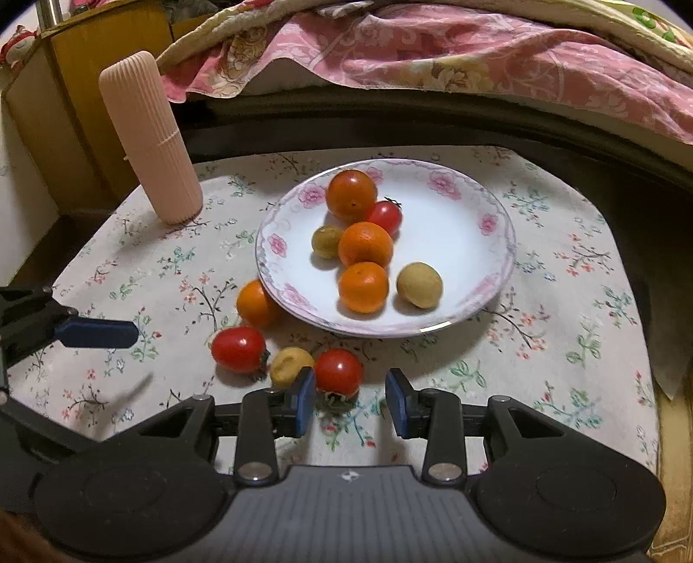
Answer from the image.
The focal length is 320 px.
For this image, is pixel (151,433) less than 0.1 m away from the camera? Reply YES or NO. YES
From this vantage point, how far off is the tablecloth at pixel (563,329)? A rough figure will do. 0.18 m
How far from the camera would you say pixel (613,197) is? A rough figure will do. 0.26 m
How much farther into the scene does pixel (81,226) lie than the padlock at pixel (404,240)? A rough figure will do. I don't see any padlock in this image.
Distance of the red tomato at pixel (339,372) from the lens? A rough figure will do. 0.16 m
